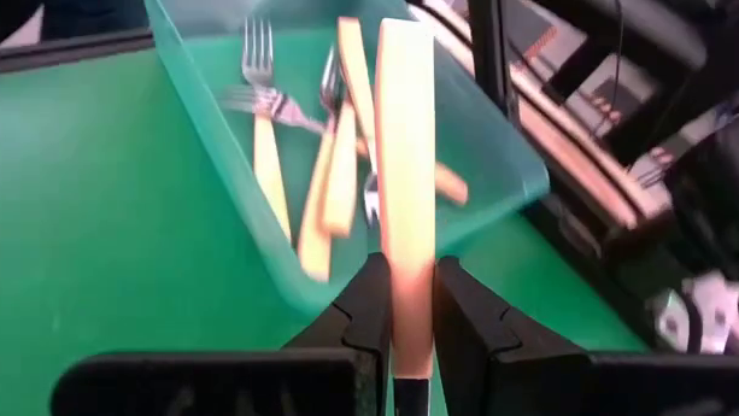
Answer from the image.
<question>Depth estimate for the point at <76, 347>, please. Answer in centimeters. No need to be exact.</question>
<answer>About 20 centimeters from the camera.</answer>
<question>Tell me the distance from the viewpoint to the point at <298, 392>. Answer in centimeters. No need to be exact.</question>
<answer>That's 3 centimeters.</answer>
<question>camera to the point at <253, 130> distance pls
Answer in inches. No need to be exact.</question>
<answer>Somewhere near 11 inches.</answer>
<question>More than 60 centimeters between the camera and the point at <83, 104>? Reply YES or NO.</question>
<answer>NO</answer>
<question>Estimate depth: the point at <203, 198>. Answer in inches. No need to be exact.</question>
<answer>Approximately 11 inches.</answer>
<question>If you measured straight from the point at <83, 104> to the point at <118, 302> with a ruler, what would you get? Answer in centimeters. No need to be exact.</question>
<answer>Straight line: 15 centimeters.</answer>
